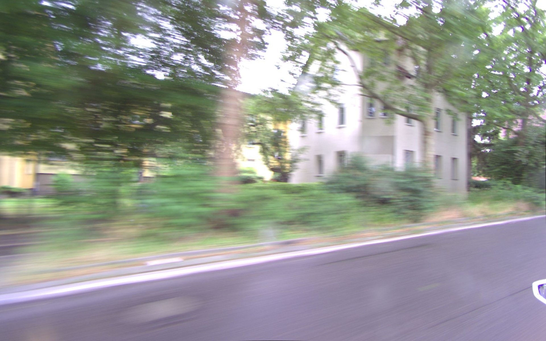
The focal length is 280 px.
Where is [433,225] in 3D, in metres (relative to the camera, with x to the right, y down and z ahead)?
(4.34, 1.38, 7.65)

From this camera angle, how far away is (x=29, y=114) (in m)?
7.66

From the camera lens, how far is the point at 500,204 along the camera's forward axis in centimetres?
1087

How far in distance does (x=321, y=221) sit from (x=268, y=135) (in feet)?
45.4

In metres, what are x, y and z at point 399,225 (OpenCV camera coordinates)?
(3.26, 1.33, 7.36)

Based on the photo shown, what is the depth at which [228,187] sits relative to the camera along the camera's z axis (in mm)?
6095

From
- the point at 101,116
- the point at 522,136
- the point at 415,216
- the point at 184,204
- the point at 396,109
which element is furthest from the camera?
the point at 522,136

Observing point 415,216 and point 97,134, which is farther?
point 97,134

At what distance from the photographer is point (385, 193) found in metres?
7.65

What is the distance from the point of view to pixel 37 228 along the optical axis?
8.45 m

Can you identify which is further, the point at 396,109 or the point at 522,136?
the point at 522,136

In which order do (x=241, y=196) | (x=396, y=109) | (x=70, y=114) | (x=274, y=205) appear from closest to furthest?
(x=241, y=196), (x=274, y=205), (x=396, y=109), (x=70, y=114)

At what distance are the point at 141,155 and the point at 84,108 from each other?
2.51 meters

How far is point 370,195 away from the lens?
8.04 metres

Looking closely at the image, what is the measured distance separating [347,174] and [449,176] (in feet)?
52.1

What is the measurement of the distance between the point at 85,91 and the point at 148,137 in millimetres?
2377

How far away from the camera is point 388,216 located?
7.40 m

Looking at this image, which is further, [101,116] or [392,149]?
[392,149]

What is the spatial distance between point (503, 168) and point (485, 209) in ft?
22.0

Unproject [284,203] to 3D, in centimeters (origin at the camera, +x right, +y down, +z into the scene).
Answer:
(22, 68, 655)

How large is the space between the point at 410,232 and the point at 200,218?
5.05 meters

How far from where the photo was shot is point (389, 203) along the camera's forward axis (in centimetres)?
780

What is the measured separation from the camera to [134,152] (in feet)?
38.4
